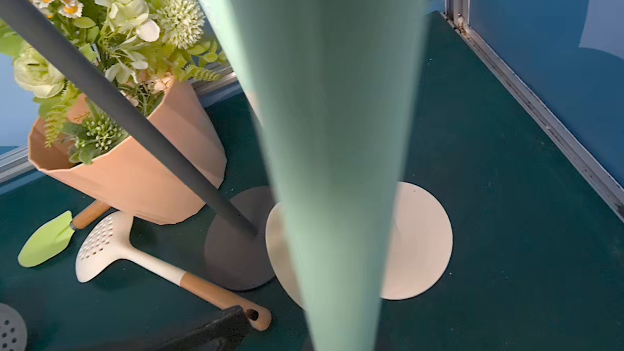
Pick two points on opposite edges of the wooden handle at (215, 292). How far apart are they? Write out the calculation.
Actual size ~ 12.4 cm
Edge pixels: (184, 275), (269, 323)
Apparent size = sqrt((269 - 184)**2 + (323 - 275)**2) = 98 px
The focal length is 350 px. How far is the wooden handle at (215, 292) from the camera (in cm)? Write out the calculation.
Distance from the camera = focal length * actual size / apparent size = 350 * 12.4 / 98 = 44.3 cm
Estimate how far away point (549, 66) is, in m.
0.486
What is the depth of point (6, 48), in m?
0.357
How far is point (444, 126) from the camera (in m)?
0.508
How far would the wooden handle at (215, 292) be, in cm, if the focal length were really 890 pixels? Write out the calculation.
Distance from the camera = focal length * actual size / apparent size = 890 * 12.4 / 98 = 112.6 cm
